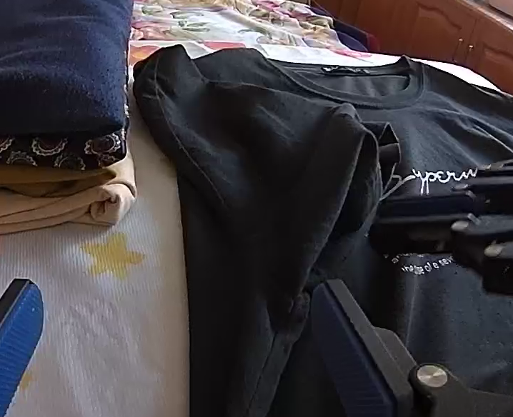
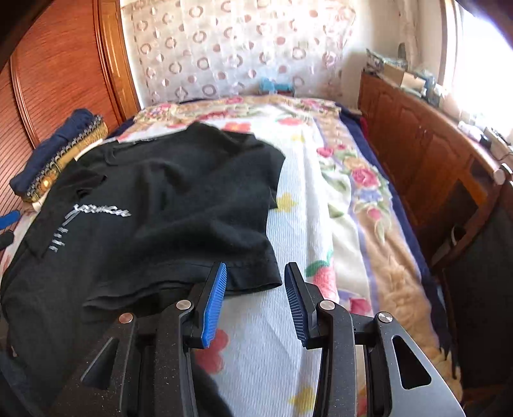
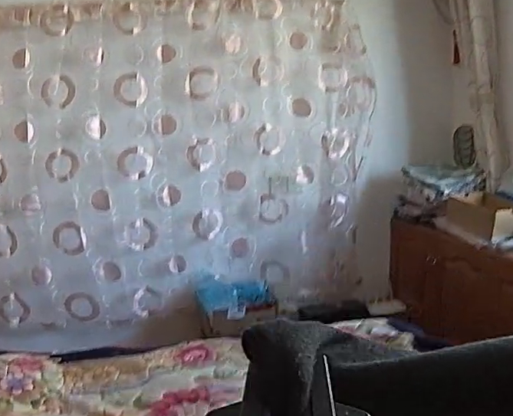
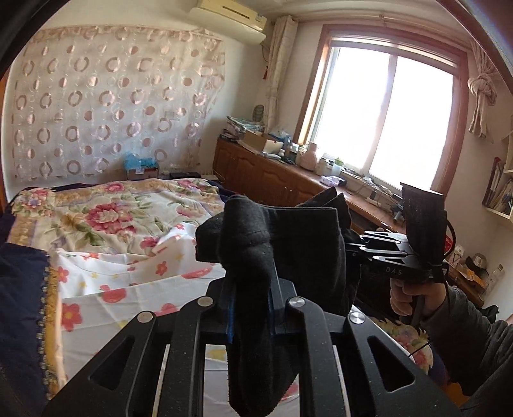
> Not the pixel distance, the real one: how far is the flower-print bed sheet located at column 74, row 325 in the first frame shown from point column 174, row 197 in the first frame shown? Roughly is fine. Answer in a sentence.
It's about 4in.
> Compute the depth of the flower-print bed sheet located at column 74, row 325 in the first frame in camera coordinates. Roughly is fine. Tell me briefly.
7in, roughly.
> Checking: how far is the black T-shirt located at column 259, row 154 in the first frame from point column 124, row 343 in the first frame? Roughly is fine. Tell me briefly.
About 6in.
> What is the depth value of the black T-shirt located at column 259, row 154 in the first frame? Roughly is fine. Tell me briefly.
11in or so.
